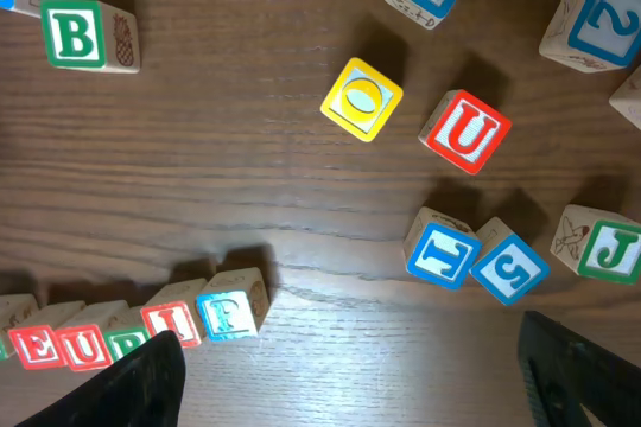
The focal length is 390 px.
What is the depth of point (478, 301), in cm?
23.6
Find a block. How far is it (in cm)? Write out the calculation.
Position in the image: (363, 96)
Endpoints: (343, 128), (379, 73)
Size in pixels = sqrt((379 - 343)^2 + (128 - 73)^2) = 66 px
Actual size ≈ 3.0 cm
Depth = focal length * actual size / size in pixels = 390 * 3.0 / 66 = 17.7 cm
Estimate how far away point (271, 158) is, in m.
0.223
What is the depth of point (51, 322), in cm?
23.6
